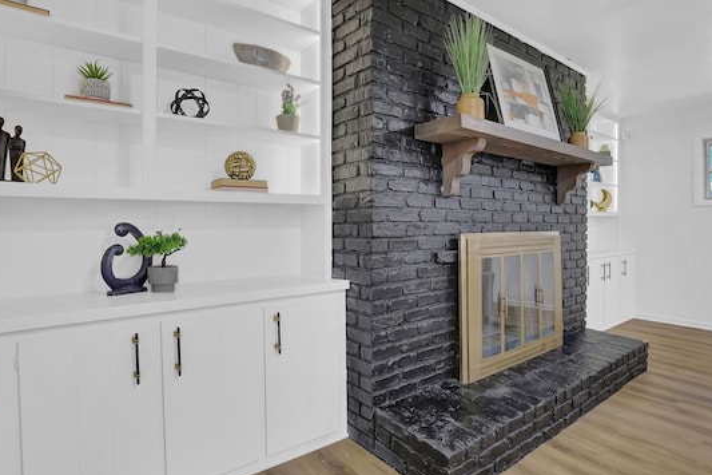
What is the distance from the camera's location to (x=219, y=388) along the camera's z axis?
6.06 ft

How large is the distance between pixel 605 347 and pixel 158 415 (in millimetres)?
2935

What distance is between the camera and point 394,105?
2.24 metres

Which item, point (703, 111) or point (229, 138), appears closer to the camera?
point (229, 138)

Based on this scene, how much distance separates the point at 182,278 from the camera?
214 centimetres

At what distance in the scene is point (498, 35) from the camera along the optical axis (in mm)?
2863

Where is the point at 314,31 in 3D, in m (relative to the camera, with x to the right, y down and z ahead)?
(-0.23, -1.13, 2.35)

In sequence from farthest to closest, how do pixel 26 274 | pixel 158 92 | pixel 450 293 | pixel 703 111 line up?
pixel 703 111 > pixel 450 293 > pixel 158 92 > pixel 26 274

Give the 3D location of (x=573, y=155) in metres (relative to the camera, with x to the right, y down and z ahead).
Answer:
(1.42, -0.53, 2.85)

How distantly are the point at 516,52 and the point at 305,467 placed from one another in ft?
9.40

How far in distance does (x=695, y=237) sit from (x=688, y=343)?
50.7 inches

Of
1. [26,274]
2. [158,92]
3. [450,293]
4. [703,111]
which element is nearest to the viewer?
[26,274]

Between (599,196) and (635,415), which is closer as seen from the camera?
(635,415)

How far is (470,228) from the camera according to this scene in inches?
104

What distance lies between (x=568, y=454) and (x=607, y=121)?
14.0 ft

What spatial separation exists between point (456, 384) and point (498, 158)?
1.45 m

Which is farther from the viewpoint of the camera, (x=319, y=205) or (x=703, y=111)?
(x=703, y=111)

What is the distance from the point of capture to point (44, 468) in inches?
57.3

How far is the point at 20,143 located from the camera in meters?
1.62

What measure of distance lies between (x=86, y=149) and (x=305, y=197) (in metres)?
1.03

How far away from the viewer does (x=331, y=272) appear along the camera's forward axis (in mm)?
2406

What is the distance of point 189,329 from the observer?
1.76 m

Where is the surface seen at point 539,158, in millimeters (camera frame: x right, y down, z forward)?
(1231, -533, 2945)
